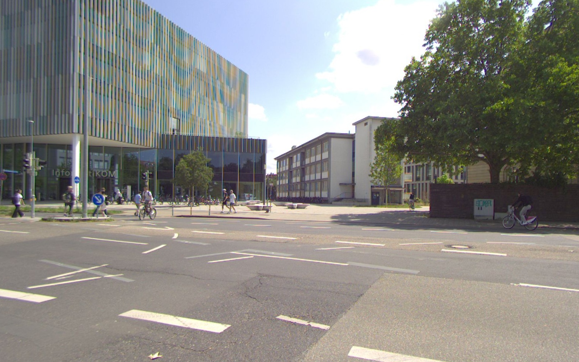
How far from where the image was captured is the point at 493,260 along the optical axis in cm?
798

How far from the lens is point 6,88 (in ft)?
158

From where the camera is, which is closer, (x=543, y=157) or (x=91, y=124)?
(x=543, y=157)

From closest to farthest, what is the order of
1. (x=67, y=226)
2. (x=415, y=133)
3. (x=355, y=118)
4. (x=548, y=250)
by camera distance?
(x=548, y=250)
(x=67, y=226)
(x=415, y=133)
(x=355, y=118)

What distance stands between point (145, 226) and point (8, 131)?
46.8 m

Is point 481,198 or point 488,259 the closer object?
point 488,259

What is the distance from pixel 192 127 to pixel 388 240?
5988 cm

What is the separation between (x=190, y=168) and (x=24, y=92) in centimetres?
2506

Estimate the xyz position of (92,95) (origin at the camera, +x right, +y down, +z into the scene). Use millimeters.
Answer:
(-24265, -10010, 46475)

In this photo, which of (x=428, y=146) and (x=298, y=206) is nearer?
(x=428, y=146)

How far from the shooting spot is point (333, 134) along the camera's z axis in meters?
63.1

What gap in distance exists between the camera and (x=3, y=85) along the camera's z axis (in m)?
48.3

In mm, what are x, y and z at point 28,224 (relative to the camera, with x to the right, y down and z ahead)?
(-9924, 1577, 14176)

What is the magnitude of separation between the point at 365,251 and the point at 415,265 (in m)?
1.48

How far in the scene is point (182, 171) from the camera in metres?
38.6

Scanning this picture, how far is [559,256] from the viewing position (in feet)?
28.1

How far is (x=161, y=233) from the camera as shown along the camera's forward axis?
38.8ft

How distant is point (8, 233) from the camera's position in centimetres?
1134

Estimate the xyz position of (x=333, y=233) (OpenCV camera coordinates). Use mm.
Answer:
(1487, 1687, 12479)

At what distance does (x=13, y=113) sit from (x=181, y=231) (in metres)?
48.1

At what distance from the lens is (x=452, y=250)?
30.5 ft

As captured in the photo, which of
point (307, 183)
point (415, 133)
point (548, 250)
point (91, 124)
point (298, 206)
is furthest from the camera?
point (307, 183)

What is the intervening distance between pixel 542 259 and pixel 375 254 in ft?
11.6
